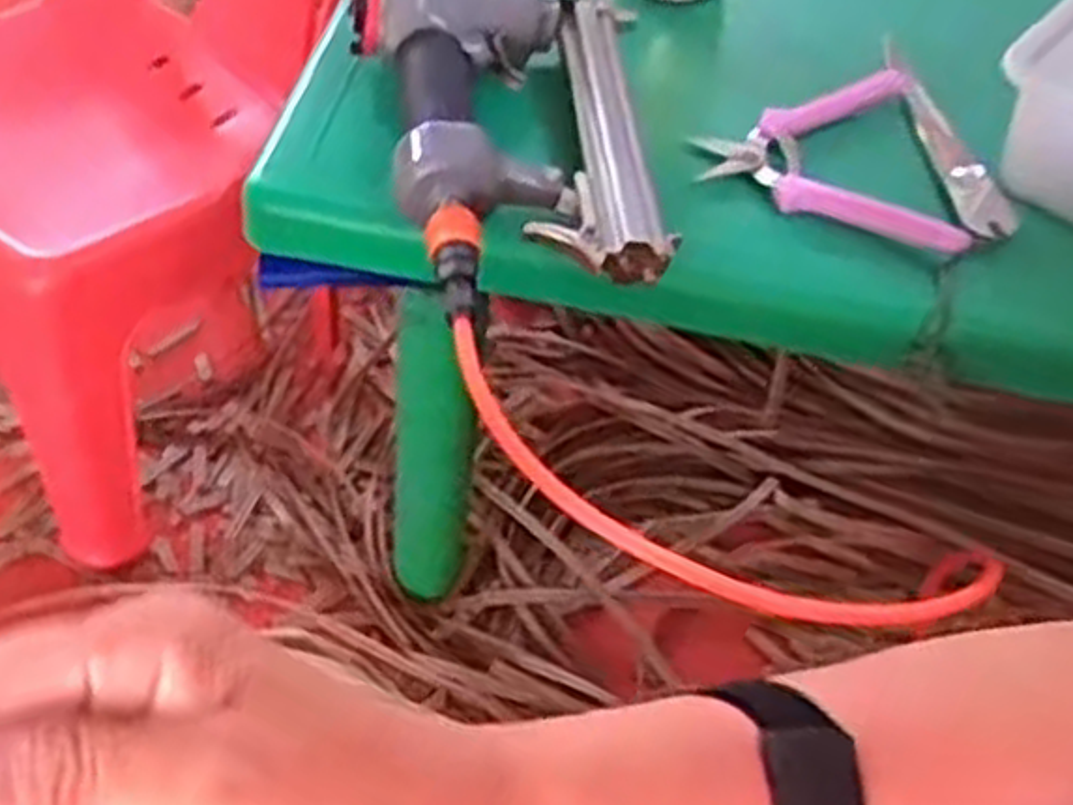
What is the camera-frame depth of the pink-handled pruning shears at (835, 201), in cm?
74.4
